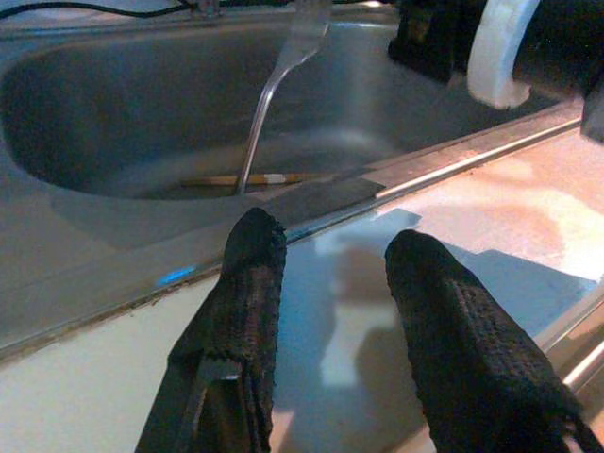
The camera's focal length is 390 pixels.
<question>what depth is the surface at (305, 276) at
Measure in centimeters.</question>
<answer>Maybe 11.6 cm.</answer>
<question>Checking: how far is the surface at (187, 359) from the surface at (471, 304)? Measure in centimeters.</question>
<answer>The distance is about 5.0 cm.</answer>
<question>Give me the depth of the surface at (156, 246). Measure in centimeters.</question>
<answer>Close to 11.7 cm.</answer>
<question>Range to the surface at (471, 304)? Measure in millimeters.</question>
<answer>Close to 68 mm.</answer>
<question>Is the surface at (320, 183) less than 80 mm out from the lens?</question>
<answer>nope</answer>
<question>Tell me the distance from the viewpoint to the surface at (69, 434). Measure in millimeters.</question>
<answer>The camera is 78 mm from the surface at (69, 434).</answer>
